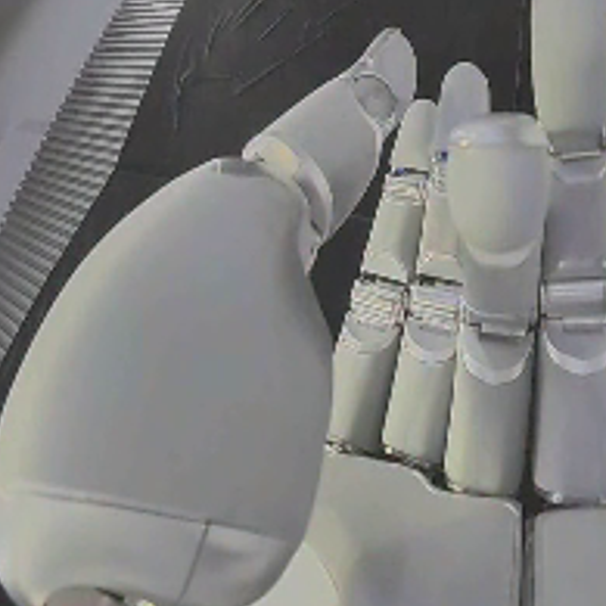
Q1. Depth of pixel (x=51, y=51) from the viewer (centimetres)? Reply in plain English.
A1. The distance between the lens and pixel (x=51, y=51) is 149.4 centimetres.

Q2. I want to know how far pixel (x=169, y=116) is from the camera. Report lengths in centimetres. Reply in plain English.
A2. The z-distance from the camera to pixel (x=169, y=116) is 115.6 centimetres.

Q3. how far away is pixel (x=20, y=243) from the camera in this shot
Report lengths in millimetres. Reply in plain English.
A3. The depth of pixel (x=20, y=243) is 1200 millimetres.

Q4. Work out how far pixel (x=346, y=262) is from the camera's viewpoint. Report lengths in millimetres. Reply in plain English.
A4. Measured from the camera, pixel (x=346, y=262) is 779 millimetres away.

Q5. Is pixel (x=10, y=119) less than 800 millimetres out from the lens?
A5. No.

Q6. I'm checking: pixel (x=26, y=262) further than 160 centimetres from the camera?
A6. No.

